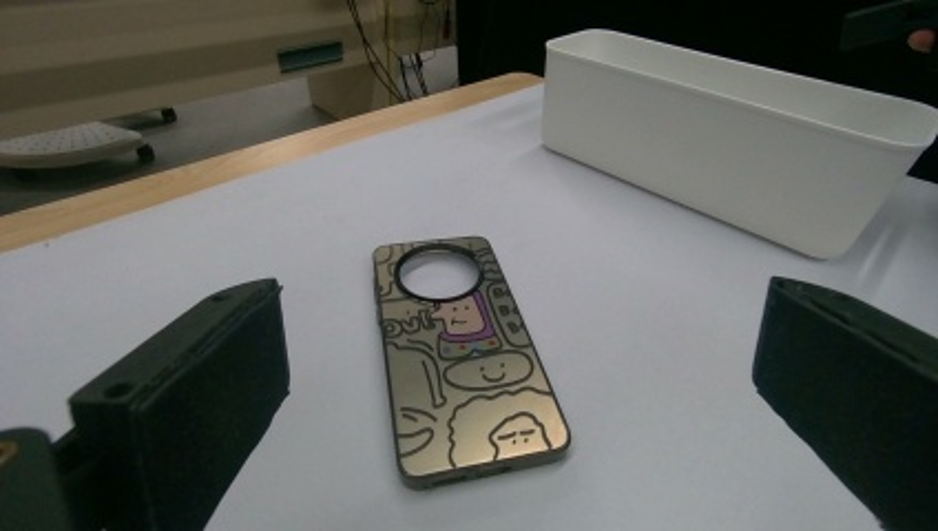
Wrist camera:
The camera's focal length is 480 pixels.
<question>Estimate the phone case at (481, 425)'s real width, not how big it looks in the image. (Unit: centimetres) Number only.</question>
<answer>7.5</answer>
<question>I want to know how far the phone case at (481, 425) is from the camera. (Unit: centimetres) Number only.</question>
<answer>21.7</answer>
